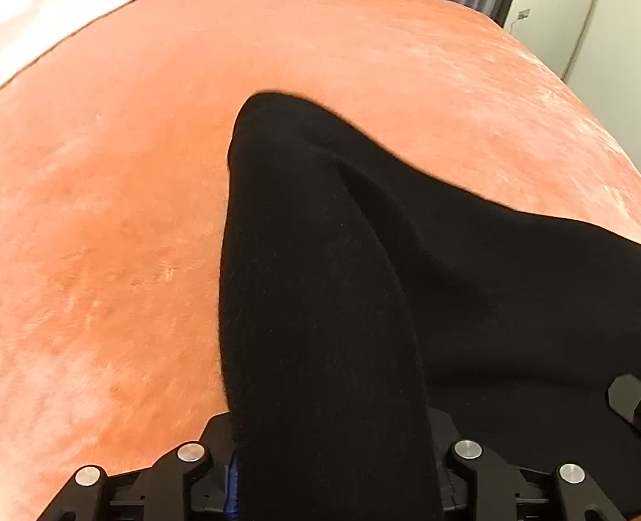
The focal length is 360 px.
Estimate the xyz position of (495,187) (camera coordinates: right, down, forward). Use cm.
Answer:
(15.6, -6.9, 29.5)

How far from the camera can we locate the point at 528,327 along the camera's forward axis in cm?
19.3

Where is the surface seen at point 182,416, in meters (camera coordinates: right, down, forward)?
(-0.062, 0.068, 0.142)

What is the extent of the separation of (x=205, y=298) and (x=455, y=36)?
77.2 centimetres

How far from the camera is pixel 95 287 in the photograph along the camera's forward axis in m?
0.173

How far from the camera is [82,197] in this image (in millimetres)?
210

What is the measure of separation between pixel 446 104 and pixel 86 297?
1.341 feet

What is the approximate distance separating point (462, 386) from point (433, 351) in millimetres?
26

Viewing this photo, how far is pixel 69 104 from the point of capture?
0.287 m

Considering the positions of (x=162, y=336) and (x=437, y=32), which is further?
(x=437, y=32)

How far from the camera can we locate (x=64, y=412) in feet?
0.429

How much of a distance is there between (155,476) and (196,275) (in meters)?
0.134

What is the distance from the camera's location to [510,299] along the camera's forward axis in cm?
20.4

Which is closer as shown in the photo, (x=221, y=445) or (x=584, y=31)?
(x=221, y=445)

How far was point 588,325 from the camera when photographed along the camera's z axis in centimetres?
19.8

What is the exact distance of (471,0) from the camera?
1422mm

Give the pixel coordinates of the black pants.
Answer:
[330,311]

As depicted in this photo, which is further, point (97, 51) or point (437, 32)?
point (437, 32)
